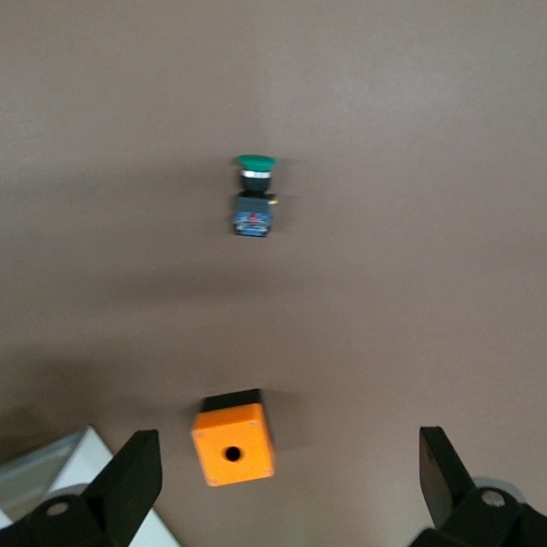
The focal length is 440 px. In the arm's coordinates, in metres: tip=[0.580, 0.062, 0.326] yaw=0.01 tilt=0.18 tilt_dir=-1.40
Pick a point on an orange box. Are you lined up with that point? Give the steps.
Orange box: at (231, 441)
Where the gripper would land: (297, 240)
Gap right in the picture ≈ -0.076 m
Gap up in the picture ≈ -0.210 m
Picture right, in the arm's axes = (cos(yaw), sin(yaw)) = (cos(0.01), sin(0.01)) = (1.000, 0.010)
Picture up, in the arm's axes = (-sin(yaw), cos(yaw)) = (-0.010, 1.000)
Move = gap right × picture right + gap up × picture up = -0.076 × (1.000, 0.010) + (-0.210) × (-0.010, 1.000) = (-0.074, -0.211) m
Goal = tip + move = (0.580, 0.062) + (-0.074, -0.211) = (0.506, -0.149) m
Length of the move = √((-0.074)² + (-0.211)²) = 0.224 m
Lined up (within 0.02 m)? 0.224 ≥ 0.02, so no
